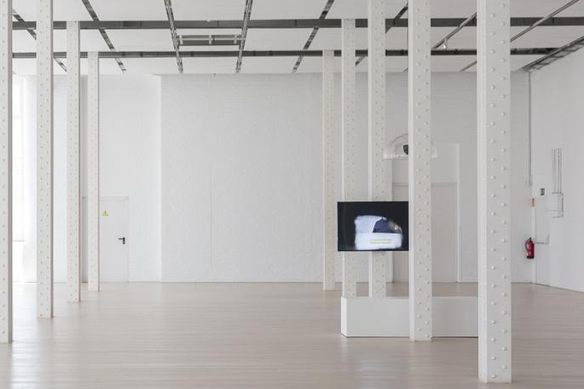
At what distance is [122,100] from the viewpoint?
2431 cm

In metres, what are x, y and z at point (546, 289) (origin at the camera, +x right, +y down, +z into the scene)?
(6.15, 2.31, 21.45)

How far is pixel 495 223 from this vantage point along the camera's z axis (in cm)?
837

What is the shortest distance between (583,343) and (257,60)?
1245 cm

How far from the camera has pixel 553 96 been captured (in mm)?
22408

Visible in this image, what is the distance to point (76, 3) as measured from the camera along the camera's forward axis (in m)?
15.8

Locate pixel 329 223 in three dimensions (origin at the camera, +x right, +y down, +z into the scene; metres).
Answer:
(0.88, 0.68, 20.47)

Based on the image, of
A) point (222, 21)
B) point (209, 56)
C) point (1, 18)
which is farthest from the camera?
point (209, 56)

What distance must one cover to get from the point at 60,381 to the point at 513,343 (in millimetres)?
6120

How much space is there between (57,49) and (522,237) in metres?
13.3

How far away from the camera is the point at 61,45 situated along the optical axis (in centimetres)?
2046

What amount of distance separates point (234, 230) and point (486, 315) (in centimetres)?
1578

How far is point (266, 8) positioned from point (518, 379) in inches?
384

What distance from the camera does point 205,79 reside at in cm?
2398

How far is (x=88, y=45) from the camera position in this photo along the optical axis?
64.4ft

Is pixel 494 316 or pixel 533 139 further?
pixel 533 139

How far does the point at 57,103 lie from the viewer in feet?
79.3

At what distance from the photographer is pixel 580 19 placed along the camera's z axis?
704 inches

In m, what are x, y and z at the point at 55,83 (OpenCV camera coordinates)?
(-6.74, -3.19, 23.94)

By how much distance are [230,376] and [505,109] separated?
12.5 ft

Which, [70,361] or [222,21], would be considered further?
[222,21]

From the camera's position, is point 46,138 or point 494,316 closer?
point 494,316

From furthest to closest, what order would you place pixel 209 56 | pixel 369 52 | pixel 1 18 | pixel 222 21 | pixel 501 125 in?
1. pixel 209 56
2. pixel 222 21
3. pixel 369 52
4. pixel 1 18
5. pixel 501 125
